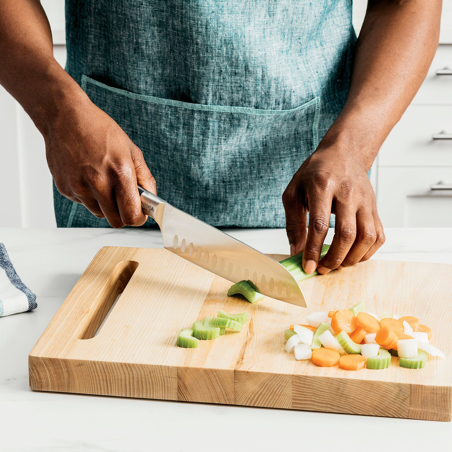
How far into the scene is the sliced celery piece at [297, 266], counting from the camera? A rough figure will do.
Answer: approx. 96 cm
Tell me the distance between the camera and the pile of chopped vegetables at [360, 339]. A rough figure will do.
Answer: approx. 81 cm
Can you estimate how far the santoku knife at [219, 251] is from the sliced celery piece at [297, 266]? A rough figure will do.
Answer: approx. 10 cm
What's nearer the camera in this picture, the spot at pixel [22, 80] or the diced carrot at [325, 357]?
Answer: the diced carrot at [325, 357]
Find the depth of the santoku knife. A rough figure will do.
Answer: approx. 93 cm
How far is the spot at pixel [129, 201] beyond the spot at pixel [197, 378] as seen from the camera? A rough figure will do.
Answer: approx. 14 cm
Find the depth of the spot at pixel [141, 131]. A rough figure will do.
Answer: approx. 114 cm
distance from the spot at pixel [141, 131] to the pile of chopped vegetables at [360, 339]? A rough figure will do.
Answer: approx. 48 cm
